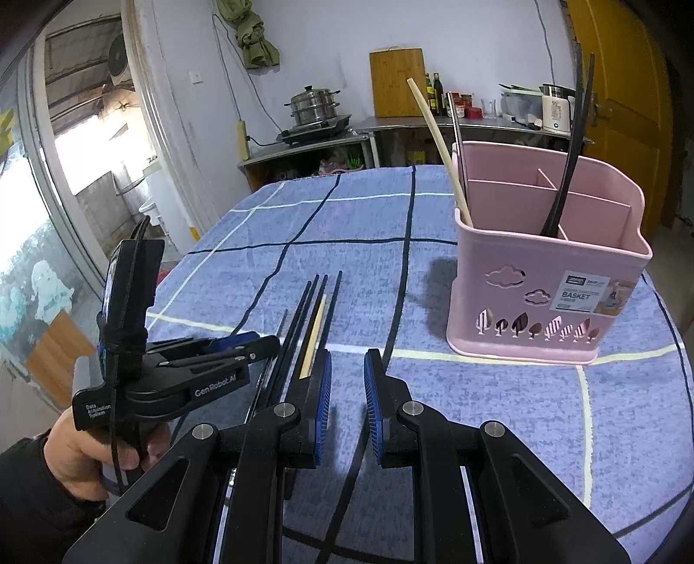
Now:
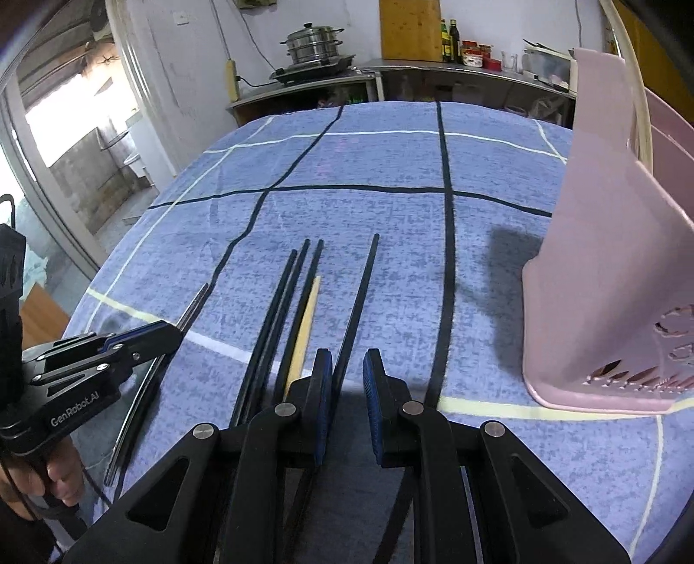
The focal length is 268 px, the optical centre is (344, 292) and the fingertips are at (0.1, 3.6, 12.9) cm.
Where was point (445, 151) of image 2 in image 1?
[411, 209]
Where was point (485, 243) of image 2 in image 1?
[427, 269]
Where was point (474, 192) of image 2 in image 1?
[425, 237]
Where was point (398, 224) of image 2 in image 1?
[373, 263]
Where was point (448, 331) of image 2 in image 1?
[398, 317]
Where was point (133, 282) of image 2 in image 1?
[188, 304]
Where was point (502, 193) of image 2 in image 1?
[446, 235]
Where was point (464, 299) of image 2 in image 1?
[409, 300]
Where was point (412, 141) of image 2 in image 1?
[389, 203]
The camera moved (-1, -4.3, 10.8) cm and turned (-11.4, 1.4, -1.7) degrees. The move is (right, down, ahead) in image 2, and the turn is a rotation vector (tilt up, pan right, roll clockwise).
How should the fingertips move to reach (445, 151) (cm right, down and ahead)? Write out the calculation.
Same point in image 1: (411, 209)
Lens distortion: too large to triangulate
Estimated depth ≈ 24.0 cm
Right of the camera ≈ 10.7 cm
Down from the camera ≈ -14.8 cm
From the fingertips = (right, down, depth) − fingertips = (10.7, -14.8, 24.0) − (0.1, 3.6, 12.9) = (10.6, -18.4, 11.1) cm
Is that point where the fingertips would close? no
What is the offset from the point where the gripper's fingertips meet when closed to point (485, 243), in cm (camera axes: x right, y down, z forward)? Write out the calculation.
Same point in image 1: (427, 269)
Lens distortion: too large to triangulate
Estimated depth ≈ 15.8 cm
Right of the camera ≈ 9.3 cm
Down from the camera ≈ -3.2 cm
From the fingertips = (right, down, depth) − fingertips = (9.3, -3.2, 15.8) − (0.1, 3.6, 12.9) = (9.2, -6.8, 2.9) cm
Is that point where the fingertips would close? no
